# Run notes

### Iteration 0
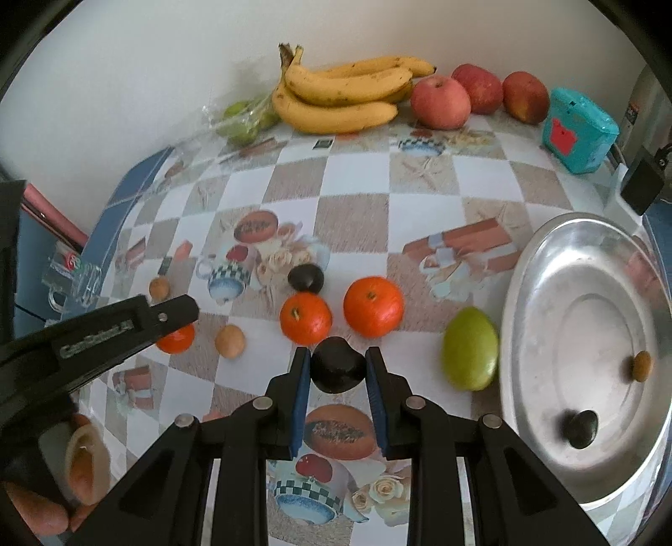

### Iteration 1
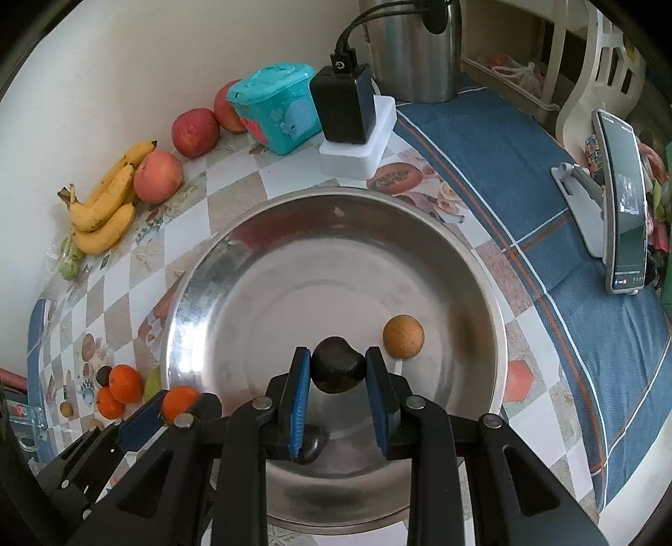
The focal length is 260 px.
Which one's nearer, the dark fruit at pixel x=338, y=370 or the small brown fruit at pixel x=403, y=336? dark fruit
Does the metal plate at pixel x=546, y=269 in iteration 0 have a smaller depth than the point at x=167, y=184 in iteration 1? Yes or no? yes
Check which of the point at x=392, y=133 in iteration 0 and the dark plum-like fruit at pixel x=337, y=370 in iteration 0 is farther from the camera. point at x=392, y=133 in iteration 0
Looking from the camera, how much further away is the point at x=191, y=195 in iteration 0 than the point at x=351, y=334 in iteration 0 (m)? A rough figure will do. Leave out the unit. 0.12
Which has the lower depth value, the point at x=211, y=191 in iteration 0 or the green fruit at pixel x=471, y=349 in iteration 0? green fruit at pixel x=471, y=349 in iteration 0
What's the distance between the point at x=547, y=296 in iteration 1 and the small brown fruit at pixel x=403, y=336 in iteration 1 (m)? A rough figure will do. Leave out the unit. 0.13
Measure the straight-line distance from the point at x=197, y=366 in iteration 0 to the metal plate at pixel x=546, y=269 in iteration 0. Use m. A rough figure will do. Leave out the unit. 0.31
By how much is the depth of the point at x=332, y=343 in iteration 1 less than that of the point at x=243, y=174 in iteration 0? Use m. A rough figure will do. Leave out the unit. 0.17
